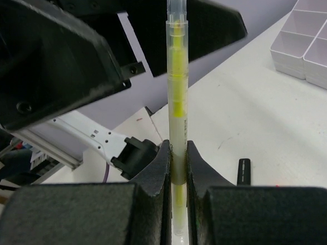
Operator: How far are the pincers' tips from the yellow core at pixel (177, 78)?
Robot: about 2.4 inches
